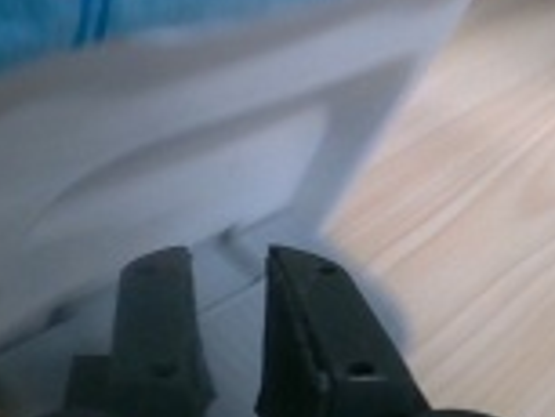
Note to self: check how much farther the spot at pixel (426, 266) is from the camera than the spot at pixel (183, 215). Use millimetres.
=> 91
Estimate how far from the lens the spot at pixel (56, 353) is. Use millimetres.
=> 104
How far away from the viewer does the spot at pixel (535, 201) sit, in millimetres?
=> 244
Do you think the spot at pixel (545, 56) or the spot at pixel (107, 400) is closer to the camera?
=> spot at pixel (107, 400)
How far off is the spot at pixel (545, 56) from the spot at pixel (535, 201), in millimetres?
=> 89
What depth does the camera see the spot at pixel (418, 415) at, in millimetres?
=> 76
